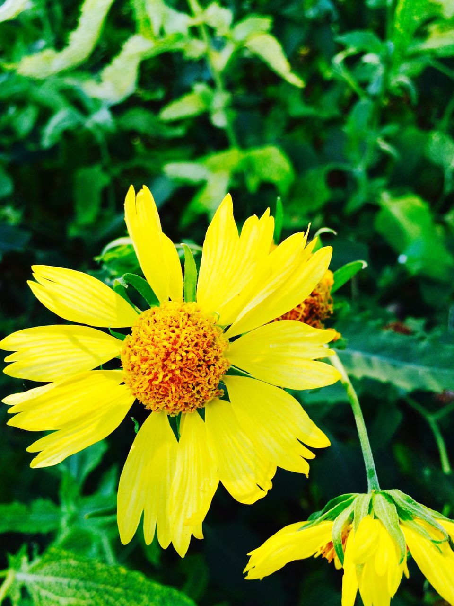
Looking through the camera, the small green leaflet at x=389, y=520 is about 0.117 m away.
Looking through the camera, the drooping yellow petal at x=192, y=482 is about 0.131 m away.
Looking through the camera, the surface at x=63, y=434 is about 0.132 m away.
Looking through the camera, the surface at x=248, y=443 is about 0.131 m away.
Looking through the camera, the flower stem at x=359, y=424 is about 0.126 m away.
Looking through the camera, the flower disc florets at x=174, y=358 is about 0.134 m away.
